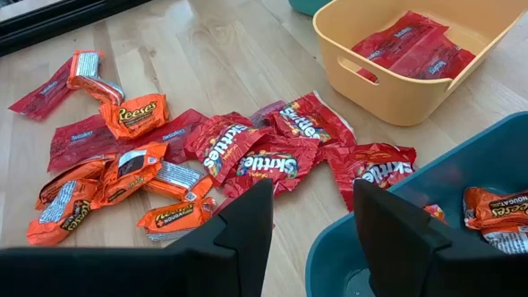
Swiping the orange candy wrapper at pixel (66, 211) toward the gripper: left or right, from the camera's view?
Right.

If the camera had to face away from the dark teal bin at pixel (514, 158), which way would it rotate, right or left?
Left.

Suppose a robot must pull the dark teal bin at pixel (514, 158), not push it, so it ends up further off-centre in the image. Which side of the dark teal bin at pixel (514, 158) should the gripper hold, left or right?
Right.

